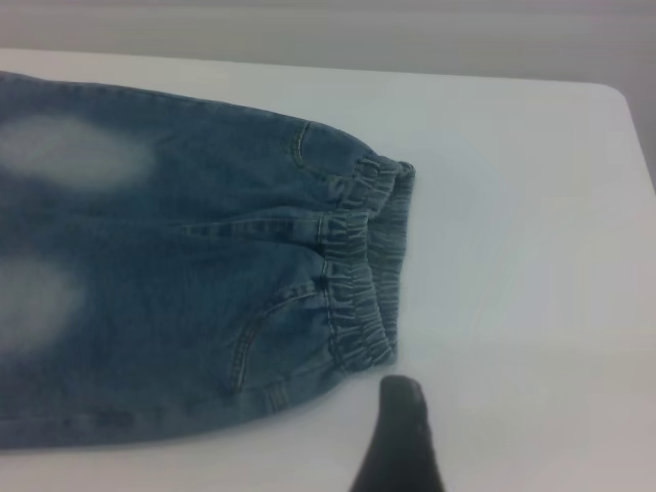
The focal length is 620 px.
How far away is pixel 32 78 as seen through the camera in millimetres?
698

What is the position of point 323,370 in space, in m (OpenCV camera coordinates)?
(0.000, 0.088, 0.463)

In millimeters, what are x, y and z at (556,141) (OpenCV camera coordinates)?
(240, -113, 645)

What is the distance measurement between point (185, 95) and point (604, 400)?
51.0cm

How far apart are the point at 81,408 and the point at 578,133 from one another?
538 mm

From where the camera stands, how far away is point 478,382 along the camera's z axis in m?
0.467

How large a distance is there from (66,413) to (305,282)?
20.0 centimetres

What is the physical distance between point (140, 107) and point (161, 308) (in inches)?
10.67

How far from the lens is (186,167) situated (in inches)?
23.61

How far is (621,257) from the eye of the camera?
55.1 centimetres

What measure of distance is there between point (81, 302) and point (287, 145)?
0.253m

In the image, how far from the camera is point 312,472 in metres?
0.419

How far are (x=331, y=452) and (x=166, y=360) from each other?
0.458 ft

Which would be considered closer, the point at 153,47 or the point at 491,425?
the point at 491,425

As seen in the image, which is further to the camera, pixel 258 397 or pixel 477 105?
pixel 477 105

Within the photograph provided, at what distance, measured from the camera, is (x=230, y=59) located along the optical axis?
0.800 meters

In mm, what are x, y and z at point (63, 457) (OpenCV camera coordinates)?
(-175, 139, 424)

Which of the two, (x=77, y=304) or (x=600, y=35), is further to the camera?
(x=600, y=35)

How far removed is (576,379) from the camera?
472 millimetres

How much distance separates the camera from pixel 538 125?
66.1 centimetres

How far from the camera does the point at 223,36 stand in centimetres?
77.8
